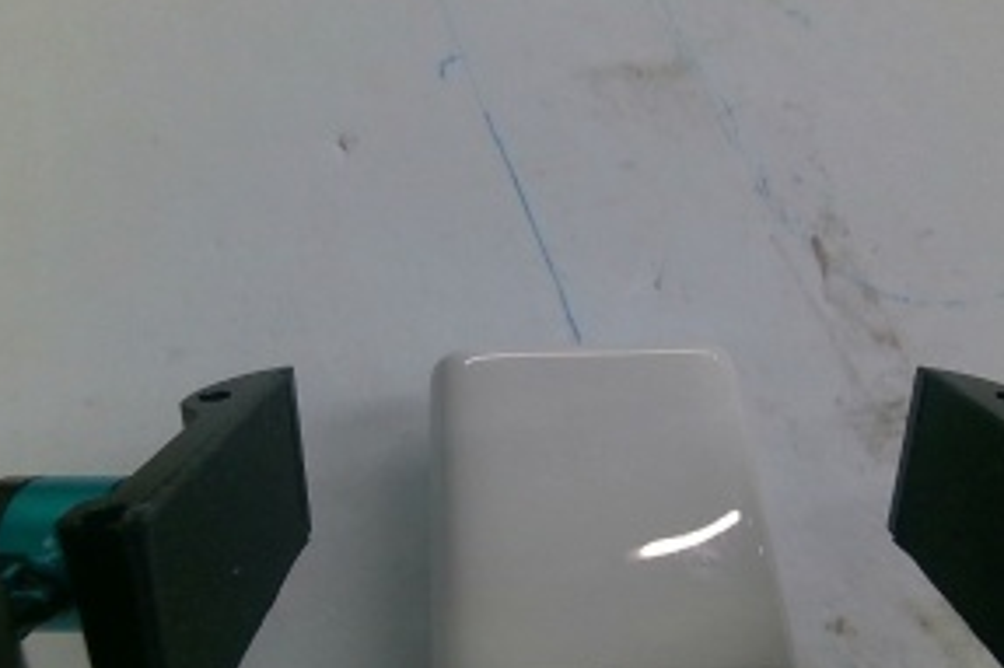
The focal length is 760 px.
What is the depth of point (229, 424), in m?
0.082
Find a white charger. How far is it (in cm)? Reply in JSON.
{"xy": [606, 585], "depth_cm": 9.7}
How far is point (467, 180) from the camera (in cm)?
16.5
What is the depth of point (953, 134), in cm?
18.4
